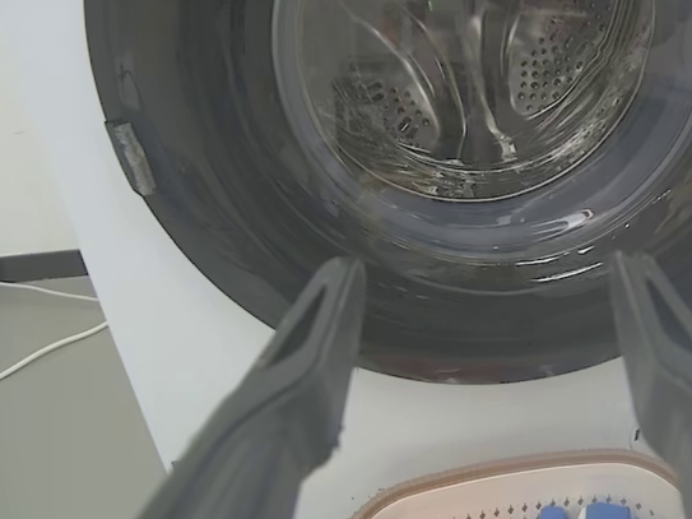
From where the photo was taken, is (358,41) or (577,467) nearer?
(358,41)

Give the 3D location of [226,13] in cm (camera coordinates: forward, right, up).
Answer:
(39.5, -7.0, 14.6)

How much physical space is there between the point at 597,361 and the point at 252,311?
0.264 m

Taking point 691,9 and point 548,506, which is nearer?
point 691,9

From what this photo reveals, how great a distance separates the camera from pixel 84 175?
0.462 meters

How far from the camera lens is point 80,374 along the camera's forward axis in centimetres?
98.8

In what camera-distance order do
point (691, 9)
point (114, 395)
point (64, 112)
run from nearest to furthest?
point (691, 9)
point (64, 112)
point (114, 395)

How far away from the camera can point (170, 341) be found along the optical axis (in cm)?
53.5

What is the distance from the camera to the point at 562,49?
0.435 meters

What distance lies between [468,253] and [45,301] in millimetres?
891

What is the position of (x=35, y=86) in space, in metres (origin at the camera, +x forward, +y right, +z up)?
(0.432, -0.185, 0.107)

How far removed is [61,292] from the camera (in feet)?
3.865

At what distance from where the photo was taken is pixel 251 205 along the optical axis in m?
0.445

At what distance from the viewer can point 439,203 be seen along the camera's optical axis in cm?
50.5

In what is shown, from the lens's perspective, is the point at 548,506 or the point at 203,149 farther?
the point at 548,506

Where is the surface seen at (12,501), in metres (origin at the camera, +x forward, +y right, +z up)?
(0.811, -0.362, -0.269)

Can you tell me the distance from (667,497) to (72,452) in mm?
693

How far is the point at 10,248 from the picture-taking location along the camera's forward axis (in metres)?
1.191

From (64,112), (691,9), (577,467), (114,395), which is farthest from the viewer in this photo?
(114,395)

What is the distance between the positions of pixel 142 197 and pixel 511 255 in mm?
264

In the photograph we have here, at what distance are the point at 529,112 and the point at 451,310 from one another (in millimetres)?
164

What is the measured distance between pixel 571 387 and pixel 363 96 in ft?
1.057

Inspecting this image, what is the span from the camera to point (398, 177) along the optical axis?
1.616ft
